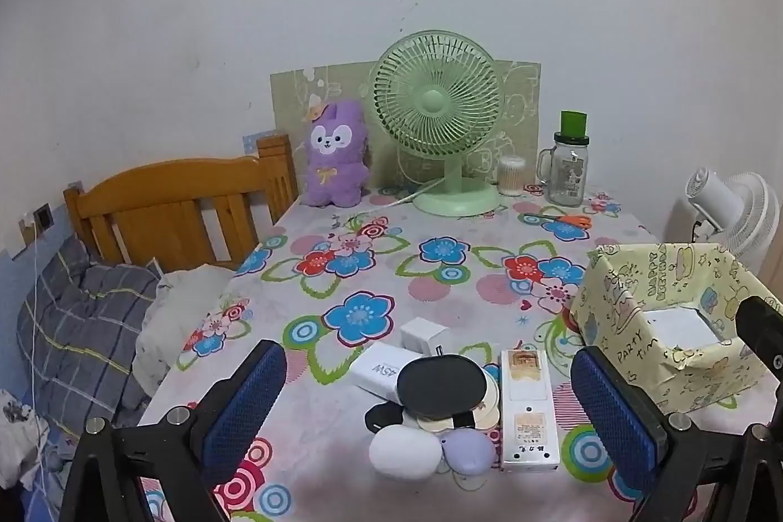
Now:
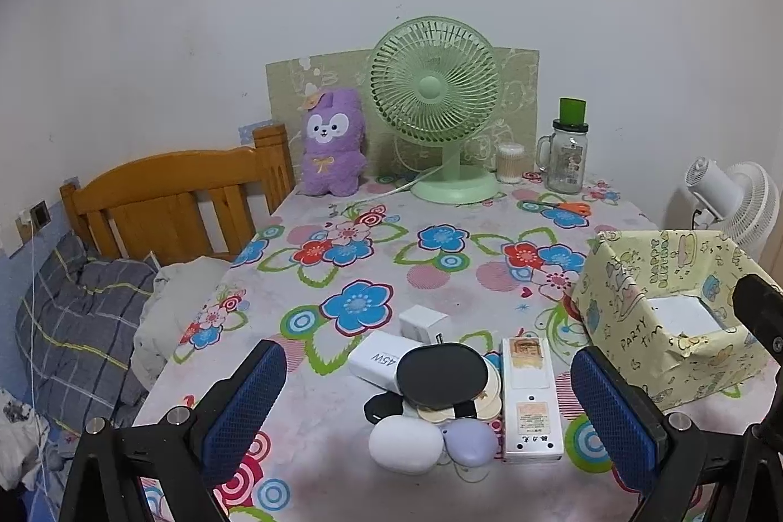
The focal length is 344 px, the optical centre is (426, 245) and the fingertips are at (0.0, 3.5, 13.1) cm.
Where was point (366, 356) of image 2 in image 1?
[367, 366]
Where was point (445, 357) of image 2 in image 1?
[445, 368]
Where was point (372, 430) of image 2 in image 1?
[373, 439]
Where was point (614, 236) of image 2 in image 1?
[612, 250]
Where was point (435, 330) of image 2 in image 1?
[435, 342]
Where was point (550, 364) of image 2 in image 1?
[548, 376]
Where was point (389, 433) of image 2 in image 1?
[389, 441]
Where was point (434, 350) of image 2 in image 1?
[434, 361]
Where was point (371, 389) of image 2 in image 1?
[372, 399]
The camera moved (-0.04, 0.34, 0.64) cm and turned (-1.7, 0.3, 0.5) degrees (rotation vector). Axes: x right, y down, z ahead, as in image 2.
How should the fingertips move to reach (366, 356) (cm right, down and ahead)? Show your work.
In image 1: (367, 366)
Lens distortion: small
With the camera's turn undone = (367, 366) rotated by (1.7, -0.3, -0.5) degrees = (367, 355)
Shift in x = 367 − 366 = 1 px, too small to triangulate
Depth ≈ 28.1 cm
Right of the camera ≈ -5.2 cm
Down from the camera ≈ 9.5 cm
From the fingertips = (right, down, depth) − fingertips = (-5.2, 9.5, 28.1) − (0.0, 3.5, 13.1) = (-5.2, 6.0, 15.0) cm
Between the fingers? no
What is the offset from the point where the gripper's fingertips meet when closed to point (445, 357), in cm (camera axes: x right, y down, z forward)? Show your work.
In image 1: (445, 368)
Lens distortion: small
With the camera's turn undone = (445, 368) rotated by (1.7, -0.3, -0.5) degrees = (444, 356)
Shift in x = 444 − 445 = -1 px, too small to triangulate
Depth ≈ 27.0 cm
Right of the camera ≈ 1.6 cm
Down from the camera ≈ 9.1 cm
From the fingertips = (right, down, depth) − fingertips = (1.6, 9.1, 27.0) − (0.0, 3.5, 13.1) = (1.6, 5.6, 13.9) cm
Between the fingers? no
